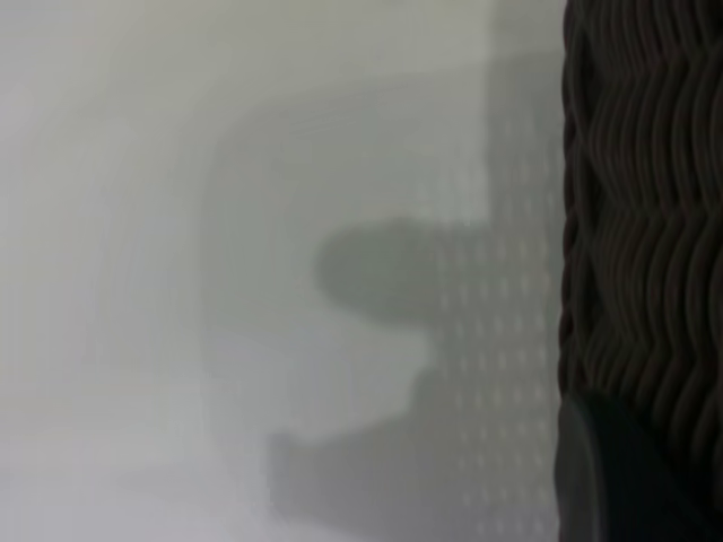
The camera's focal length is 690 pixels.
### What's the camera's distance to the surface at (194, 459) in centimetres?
23.3

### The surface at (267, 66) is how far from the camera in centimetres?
23.5

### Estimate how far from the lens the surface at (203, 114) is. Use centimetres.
23.8

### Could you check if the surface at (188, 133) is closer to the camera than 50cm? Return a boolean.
True

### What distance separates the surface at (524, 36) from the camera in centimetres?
22.3

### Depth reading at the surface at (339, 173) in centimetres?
23.0

